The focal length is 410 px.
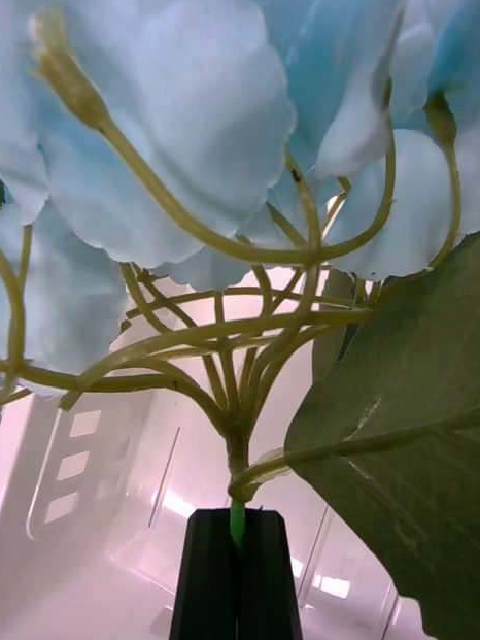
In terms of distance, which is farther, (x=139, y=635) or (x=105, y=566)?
(x=105, y=566)

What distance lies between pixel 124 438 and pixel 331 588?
16.0 centimetres

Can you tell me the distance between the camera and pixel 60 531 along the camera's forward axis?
0.756 feet

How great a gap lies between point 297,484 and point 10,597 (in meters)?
0.164

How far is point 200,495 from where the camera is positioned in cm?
26.9

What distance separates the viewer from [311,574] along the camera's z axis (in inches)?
9.71

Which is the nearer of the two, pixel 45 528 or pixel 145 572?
pixel 45 528

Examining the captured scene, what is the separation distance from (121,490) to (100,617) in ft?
0.235

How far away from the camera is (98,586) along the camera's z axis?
24.7cm

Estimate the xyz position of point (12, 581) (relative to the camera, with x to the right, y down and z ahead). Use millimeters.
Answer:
(-117, 135, 205)

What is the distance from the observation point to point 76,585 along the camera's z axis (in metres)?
0.240

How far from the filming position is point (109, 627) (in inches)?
8.93

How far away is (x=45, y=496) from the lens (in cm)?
21.3

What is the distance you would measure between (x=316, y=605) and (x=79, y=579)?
146 millimetres

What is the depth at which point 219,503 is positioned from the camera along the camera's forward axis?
0.263 m

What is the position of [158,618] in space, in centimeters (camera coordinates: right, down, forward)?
(-4.9, 18.0, 24.0)
